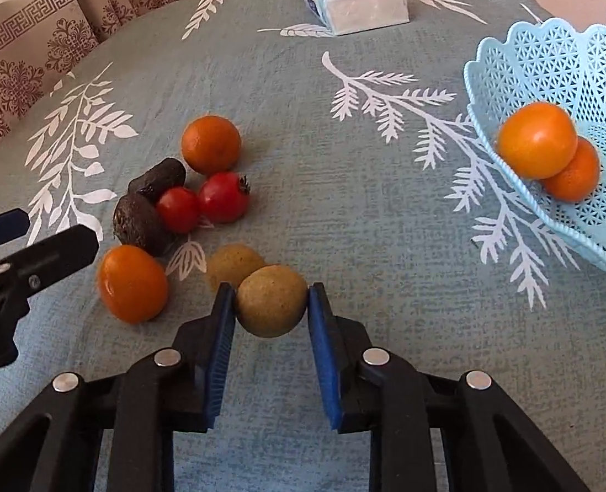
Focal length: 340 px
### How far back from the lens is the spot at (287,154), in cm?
About 21.6 centimeters from the camera.

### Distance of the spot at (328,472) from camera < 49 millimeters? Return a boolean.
False

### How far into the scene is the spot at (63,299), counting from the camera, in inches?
Close to 7.0 inches.

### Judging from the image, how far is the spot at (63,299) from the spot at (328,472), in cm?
The distance is about 18.5 centimeters.

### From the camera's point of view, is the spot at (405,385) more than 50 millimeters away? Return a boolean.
True

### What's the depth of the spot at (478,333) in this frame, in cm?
13.1 centimeters, roughly.

